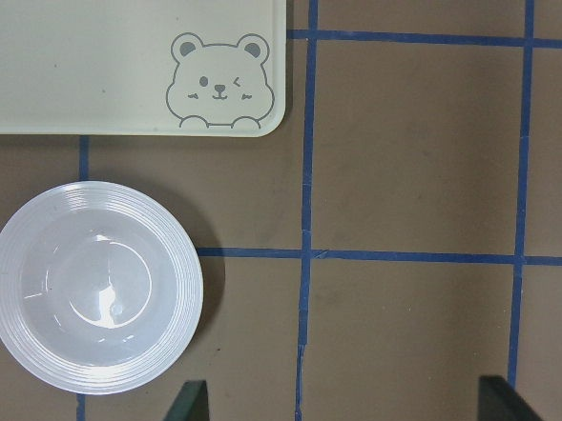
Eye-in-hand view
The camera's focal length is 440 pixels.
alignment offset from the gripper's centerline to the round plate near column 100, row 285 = left: 24.0 cm, down: 3.4 cm
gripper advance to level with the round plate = 32.3 cm
